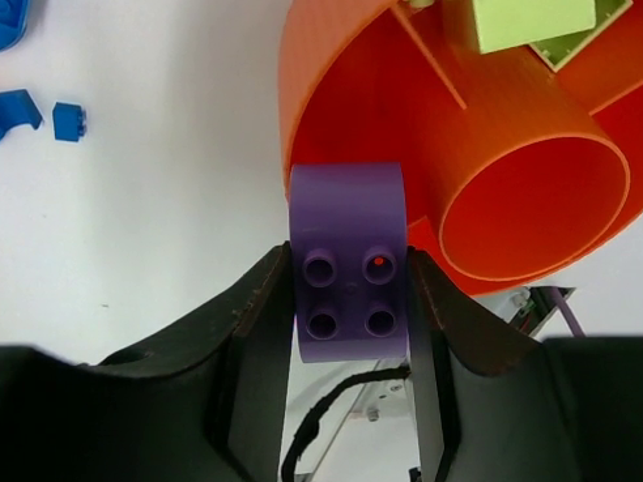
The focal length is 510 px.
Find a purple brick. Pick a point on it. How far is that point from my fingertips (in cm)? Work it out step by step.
Where the fingertips would meet: at (351, 257), depth ≈ 14.9 cm
Purple brick: at (348, 222), depth ≈ 13.6 cm
Forward = object depth - fingertip depth = 13.6 - 14.9 = -1.3 cm
Right of the fingertips ≈ 0.0 cm
Down from the fingertips ≈ -1.1 cm
Straight-line distance = sqrt(forward^2 + right^2 + down^2) = sqrt((-1.3)^2 + 0.0^2 + (-1.1)^2) = 1.7 cm
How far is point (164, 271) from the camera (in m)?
0.312
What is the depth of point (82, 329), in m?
0.335
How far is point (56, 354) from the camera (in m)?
0.347
